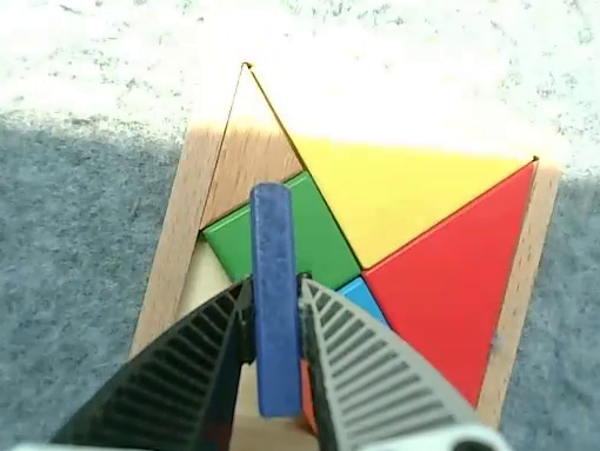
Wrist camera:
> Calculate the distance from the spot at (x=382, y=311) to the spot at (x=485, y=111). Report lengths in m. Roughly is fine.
That's roughly 0.08 metres.
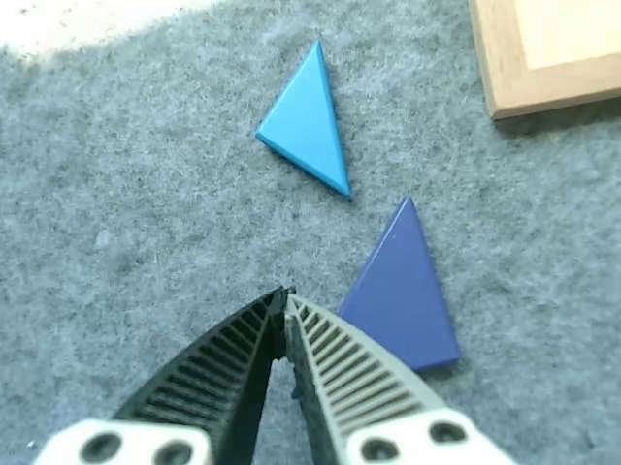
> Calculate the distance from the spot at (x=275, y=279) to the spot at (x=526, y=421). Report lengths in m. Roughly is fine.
That's roughly 0.08 metres.
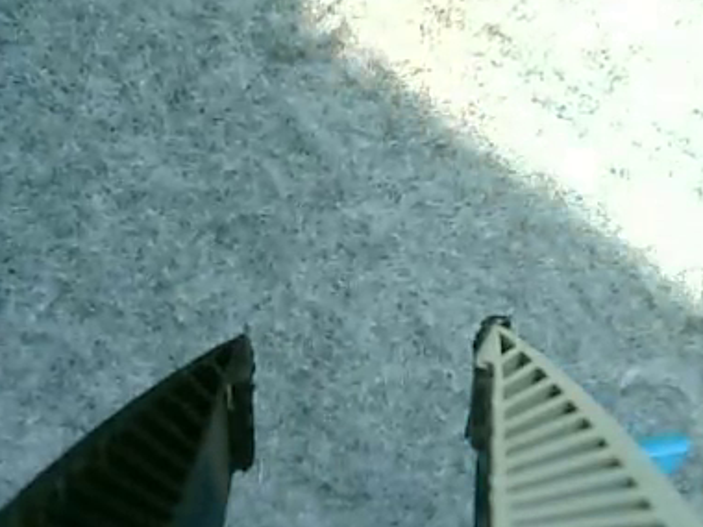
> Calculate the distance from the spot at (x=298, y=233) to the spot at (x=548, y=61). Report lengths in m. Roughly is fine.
That's roughly 0.06 metres.
